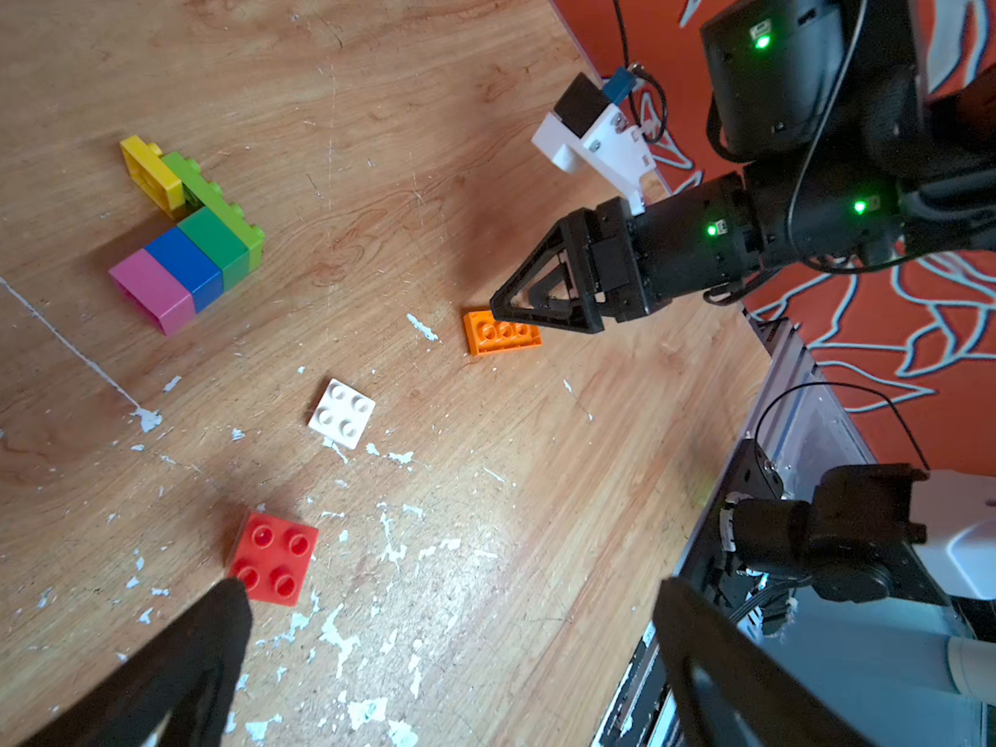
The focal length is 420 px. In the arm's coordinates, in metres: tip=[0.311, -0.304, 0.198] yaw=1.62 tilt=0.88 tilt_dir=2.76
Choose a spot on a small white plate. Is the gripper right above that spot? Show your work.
Small white plate: pixel (341, 414)
Spot straight below the gripper: (315, 540)
Gap right in the image ≈ 0.007 m
Gap up in the image ≈ 0.069 m
Image right, in the arm's axes = (cos(yaw), sin(yaw)) = (cos(1.62), sin(1.62)) = (-0.049, 0.999)
Image up, in the arm's axes = (-sin(yaw), cos(yaw)) = (-0.999, -0.049)
Move = gap right × image right + gap up × image up = 0.007 × (-0.049, 0.999) + 0.069 × (-0.999, -0.049) = (-0.069, 0.004) m
Goal = tip + move = (0.311, -0.304) + (-0.069, 0.004) = (0.242, -0.300) m
Distance to move = √((-0.069)² + 0.004²) = 0.069 m
Lined up (within 0.02 m)? 0.069 ≥ 0.02, so no
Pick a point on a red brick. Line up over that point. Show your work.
Red brick: pixel (274, 558)
Spot straight below the gripper: (315, 540)
Gap right in the image ≈ -0.027 m
Gap up in the image ≈ -0.002 m
Image right, in the arm's axes = (cos(yaw), sin(yaw)) = (cos(1.62), sin(1.62)) = (-0.049, 0.999)
Image up, in the arm's axes = (-sin(yaw), cos(yaw)) = (-0.999, -0.049)
Move = gap right × image right + gap up × image up = -0.027 × (-0.049, 0.999) + (-0.002) × (-0.999, -0.049) = (0.003, -0.027) m
Goal = tip + move = (0.311, -0.304) + (0.003, -0.027) = (0.314, -0.331) m
Distance to move = √(0.003² + (-0.027)²) = 0.027 m
Lined up to begin with (within 0.02 m)? 0.027 ≥ 0.02, so no
